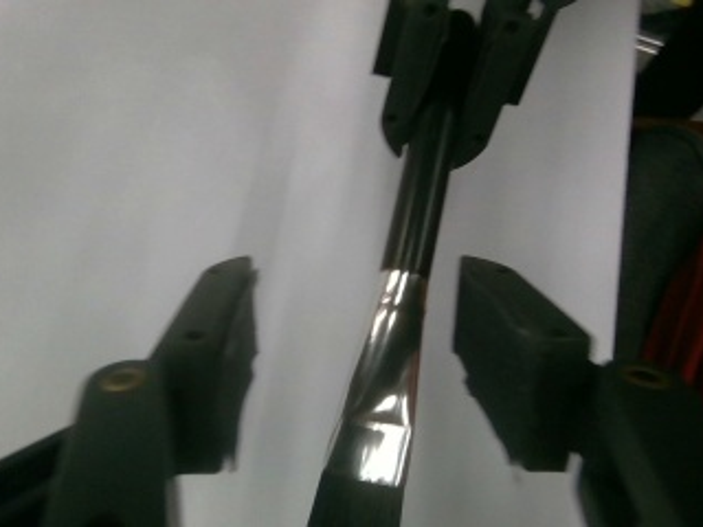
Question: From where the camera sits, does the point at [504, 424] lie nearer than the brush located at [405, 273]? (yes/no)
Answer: yes

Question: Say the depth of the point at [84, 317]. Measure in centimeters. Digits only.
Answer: 14.9

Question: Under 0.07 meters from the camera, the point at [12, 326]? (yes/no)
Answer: no

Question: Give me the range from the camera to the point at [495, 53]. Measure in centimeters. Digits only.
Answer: 11.2

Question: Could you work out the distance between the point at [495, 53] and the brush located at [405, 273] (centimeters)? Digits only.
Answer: 5.5

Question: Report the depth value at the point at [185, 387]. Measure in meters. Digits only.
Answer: 0.067

